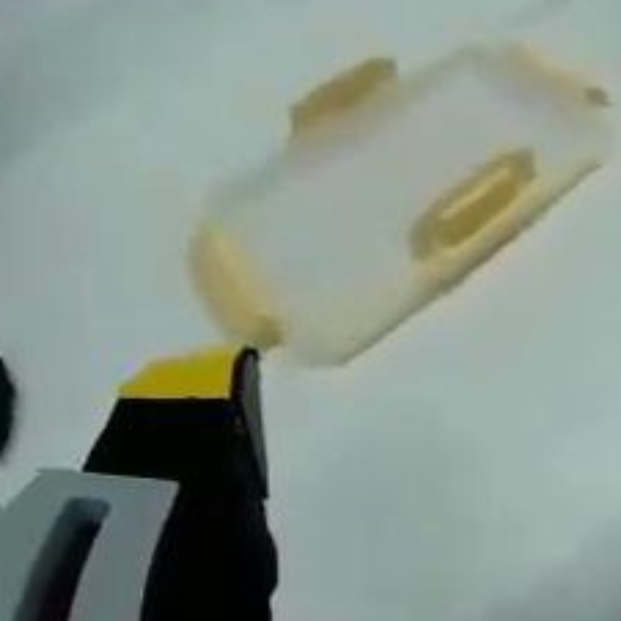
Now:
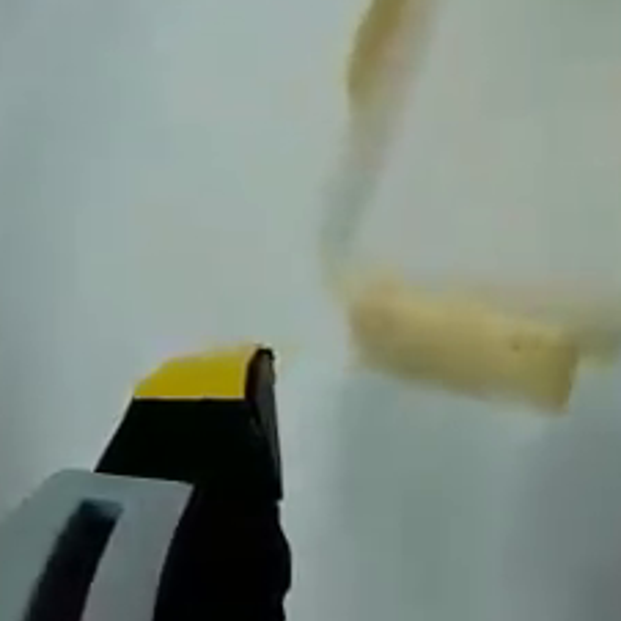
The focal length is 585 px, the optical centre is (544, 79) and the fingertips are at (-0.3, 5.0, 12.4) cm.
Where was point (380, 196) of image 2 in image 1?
[263, 193]
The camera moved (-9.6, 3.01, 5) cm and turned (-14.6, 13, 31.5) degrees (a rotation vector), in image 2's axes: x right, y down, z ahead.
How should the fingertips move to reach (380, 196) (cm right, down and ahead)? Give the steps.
Match in image 1: (263, 193)
Lens distortion: too large to triangulate
Estimated depth ≈ 18.0 cm
Right of the camera ≈ -5.3 cm
Down from the camera ≈ 3.8 cm
Offset = (right, down, depth) - fingertips = (-5.3, 3.8, 18.0) - (-0.3, 5.0, 12.4) = (-5.0, -1.2, 5.6) cm
Would closing now pinch that exact spot? no
